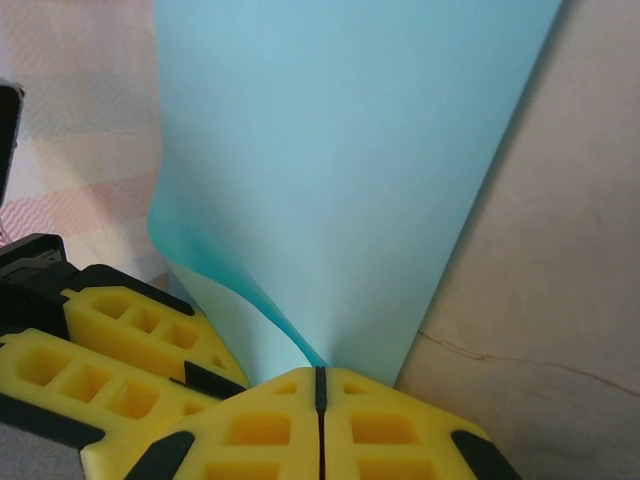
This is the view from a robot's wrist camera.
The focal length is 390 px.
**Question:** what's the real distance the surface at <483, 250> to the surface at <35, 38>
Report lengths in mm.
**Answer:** approx. 219 mm

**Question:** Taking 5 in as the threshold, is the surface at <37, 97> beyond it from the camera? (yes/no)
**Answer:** yes

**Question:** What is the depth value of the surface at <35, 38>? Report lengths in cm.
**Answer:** approx. 18.1 cm

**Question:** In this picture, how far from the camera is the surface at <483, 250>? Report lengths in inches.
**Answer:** approx. 2.4 in

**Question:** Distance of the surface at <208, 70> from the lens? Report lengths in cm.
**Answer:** approx. 9.6 cm

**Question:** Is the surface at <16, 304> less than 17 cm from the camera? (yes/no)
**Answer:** yes

